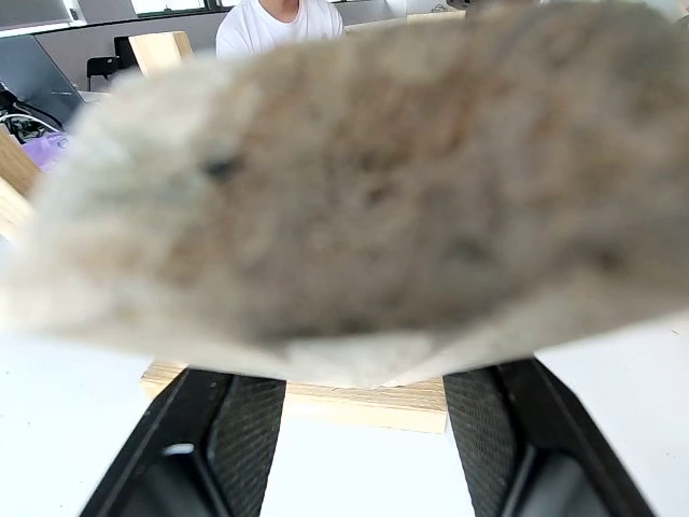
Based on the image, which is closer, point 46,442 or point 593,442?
point 593,442

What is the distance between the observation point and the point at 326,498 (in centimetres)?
20.4

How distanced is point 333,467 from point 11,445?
0.811ft

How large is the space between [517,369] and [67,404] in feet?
1.136

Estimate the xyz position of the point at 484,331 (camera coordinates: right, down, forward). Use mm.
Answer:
(26, 10, 65)

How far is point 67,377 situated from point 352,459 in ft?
0.858

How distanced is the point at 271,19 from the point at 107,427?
1.280 metres

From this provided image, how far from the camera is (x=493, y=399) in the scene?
0.200ft

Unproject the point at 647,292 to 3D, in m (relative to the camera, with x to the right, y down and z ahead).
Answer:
(0.060, 0.003, 0.068)

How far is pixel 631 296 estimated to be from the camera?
2.66 inches

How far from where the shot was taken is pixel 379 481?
209mm

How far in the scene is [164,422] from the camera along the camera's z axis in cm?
5.7

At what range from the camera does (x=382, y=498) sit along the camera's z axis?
202mm

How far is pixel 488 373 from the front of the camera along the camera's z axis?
63mm

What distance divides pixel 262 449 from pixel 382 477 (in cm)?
16.8

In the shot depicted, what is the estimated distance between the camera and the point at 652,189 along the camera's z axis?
0.223 feet

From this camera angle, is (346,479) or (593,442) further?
(346,479)

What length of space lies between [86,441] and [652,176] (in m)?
0.346

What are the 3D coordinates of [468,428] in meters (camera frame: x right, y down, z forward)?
(0.025, 0.032, 0.072)

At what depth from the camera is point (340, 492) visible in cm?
20.6
